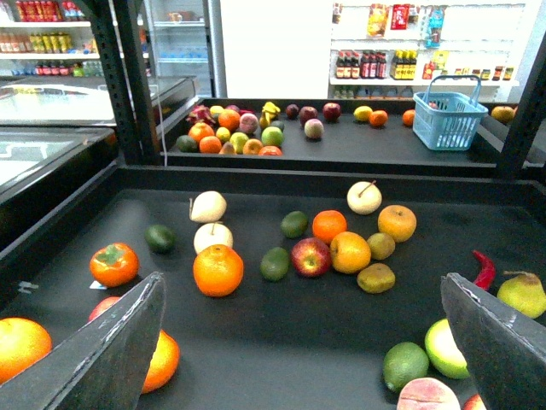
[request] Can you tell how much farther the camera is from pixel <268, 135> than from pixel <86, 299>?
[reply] 81.4cm.
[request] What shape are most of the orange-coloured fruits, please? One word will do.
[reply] Round
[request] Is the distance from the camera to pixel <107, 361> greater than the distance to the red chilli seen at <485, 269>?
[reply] No.
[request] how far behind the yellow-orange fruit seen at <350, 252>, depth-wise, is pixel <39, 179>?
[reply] 14.5cm.
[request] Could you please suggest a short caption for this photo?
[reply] Assorted produce on a dark shop display
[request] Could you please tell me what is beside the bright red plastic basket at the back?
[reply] The plastic basket at the back is actually light blue, not red, and there is some fruit beside it.
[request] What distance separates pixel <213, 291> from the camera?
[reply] 64.7cm.
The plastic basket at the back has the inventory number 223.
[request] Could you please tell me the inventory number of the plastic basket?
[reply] The plastic basket's inventory number is 223.
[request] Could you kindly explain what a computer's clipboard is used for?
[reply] A clipboard temporarily holds copied or cut data so that it can be pasted elsewhere.
